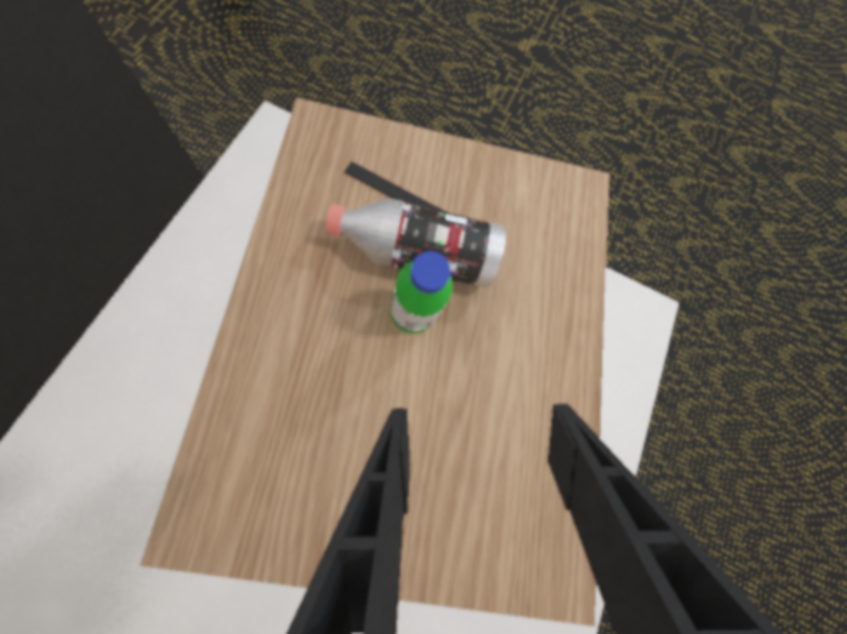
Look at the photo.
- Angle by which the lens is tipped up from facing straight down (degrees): 16
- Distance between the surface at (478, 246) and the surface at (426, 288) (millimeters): 105
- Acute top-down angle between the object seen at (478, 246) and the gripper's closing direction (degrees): 12
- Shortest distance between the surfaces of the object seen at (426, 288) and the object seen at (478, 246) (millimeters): 9
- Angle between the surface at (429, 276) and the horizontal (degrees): 1
